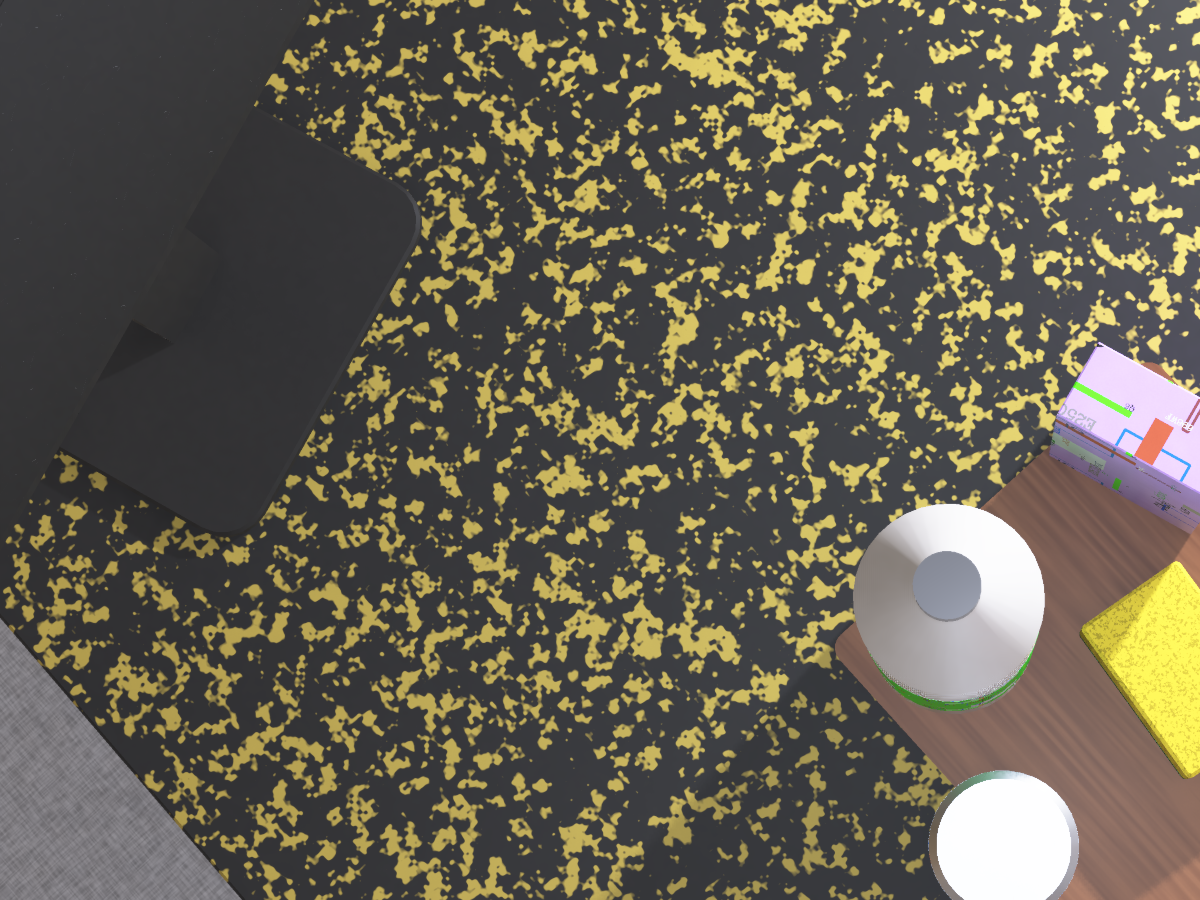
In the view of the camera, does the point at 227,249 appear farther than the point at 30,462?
Yes

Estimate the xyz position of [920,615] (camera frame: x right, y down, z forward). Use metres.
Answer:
(0.143, 0.074, 1.404)

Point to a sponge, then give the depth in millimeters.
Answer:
[1156, 660], 1630 millimeters

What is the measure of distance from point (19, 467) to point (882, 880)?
50.1 cm

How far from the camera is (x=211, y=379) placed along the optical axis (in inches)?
68.46

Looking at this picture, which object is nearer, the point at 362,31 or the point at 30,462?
the point at 30,462

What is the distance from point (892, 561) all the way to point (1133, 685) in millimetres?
254

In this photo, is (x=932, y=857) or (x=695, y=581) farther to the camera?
(x=695, y=581)

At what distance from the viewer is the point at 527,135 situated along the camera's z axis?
174.5 centimetres

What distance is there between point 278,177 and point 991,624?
0.538 metres

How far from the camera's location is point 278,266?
1.742 metres

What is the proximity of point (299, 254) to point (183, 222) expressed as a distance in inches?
5.03

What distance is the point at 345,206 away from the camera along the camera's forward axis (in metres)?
1.742

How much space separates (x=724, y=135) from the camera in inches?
68.20

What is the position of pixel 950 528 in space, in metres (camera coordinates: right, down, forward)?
(0.159, 0.036, 1.432)

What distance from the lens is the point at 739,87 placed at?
1735mm

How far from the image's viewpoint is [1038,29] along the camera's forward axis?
5.640 feet

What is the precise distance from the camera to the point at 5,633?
101.62 inches

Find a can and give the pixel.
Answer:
(1003, 840)
